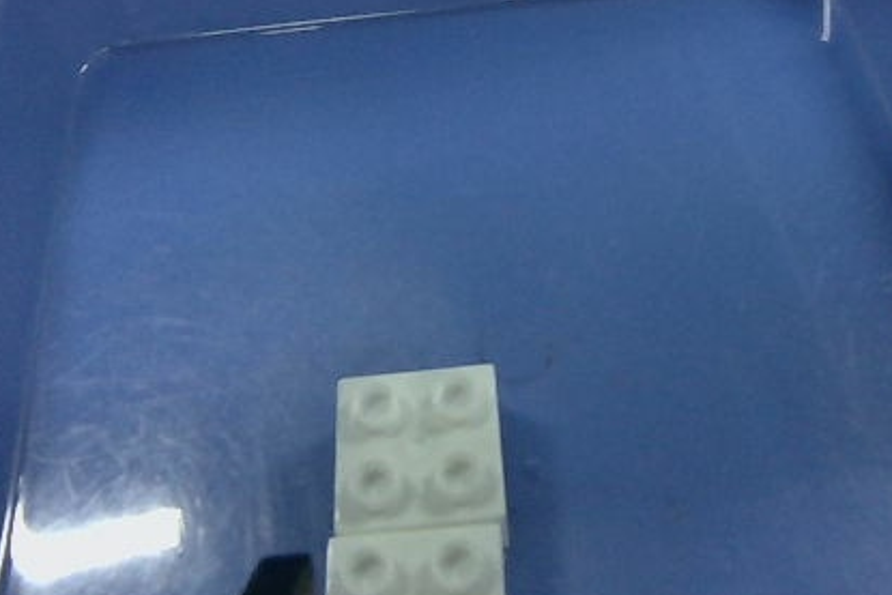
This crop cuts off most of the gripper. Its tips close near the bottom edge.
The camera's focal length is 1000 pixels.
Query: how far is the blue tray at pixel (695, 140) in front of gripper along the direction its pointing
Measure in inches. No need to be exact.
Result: 4 inches along the approach axis.
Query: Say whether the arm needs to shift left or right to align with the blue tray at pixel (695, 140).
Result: Right for the blue tray at pixel (695, 140).
